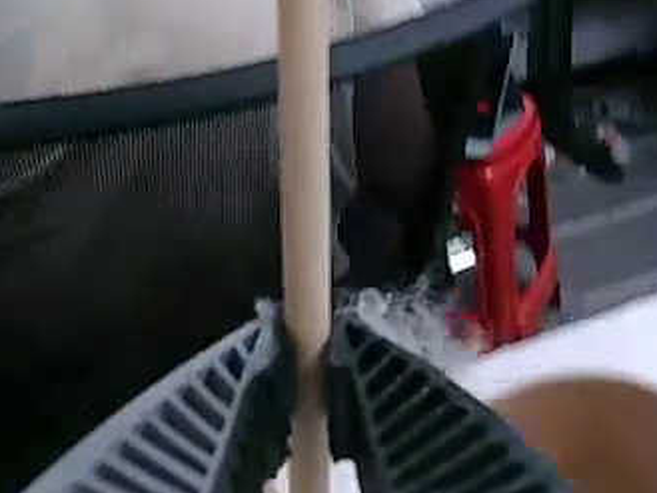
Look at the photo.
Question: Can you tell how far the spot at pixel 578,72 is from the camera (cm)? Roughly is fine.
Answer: 202 centimeters.

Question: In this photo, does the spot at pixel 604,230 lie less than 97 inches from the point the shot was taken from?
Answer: Yes.

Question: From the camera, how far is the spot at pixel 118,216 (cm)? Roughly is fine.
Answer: 65 centimeters.

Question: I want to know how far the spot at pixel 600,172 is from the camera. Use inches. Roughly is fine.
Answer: 70 inches.

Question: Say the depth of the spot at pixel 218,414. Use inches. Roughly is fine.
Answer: 4 inches.

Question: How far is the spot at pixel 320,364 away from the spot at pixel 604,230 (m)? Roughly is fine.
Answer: 1.60 meters.

